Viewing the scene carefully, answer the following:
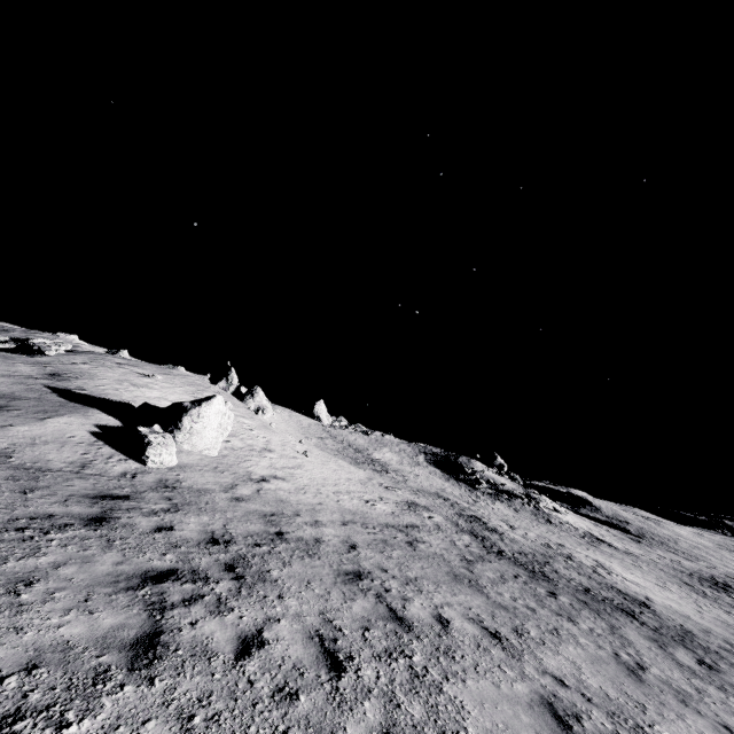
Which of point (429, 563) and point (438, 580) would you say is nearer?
point (438, 580)

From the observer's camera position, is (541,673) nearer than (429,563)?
Yes

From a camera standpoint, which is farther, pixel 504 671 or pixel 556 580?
pixel 556 580

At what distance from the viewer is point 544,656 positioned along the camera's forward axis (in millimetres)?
6852

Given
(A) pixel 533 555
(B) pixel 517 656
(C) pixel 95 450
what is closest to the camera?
(B) pixel 517 656

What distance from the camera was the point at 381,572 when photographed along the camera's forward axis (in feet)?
29.0

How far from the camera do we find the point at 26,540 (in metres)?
5.31

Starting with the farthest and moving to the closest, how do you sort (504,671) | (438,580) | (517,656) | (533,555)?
1. (533,555)
2. (438,580)
3. (517,656)
4. (504,671)

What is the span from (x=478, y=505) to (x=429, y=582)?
1090 inches

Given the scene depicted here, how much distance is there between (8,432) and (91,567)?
778 centimetres

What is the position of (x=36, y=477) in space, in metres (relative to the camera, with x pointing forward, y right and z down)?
(8.20, -7.39, 2.47)

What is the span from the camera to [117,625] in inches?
158

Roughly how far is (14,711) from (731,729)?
1003 centimetres

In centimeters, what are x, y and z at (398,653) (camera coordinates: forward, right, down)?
(527, 45, 411)

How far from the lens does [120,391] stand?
17.5 metres

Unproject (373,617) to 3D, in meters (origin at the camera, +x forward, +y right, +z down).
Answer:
(6.19, 0.11, 4.22)

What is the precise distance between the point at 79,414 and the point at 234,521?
806cm

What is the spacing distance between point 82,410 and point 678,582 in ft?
118

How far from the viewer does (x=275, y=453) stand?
2061cm

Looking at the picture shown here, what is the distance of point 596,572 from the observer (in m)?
19.0

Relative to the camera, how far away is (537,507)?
43.8 m

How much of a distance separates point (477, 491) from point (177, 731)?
146ft

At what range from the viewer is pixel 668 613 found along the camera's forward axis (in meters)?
14.6
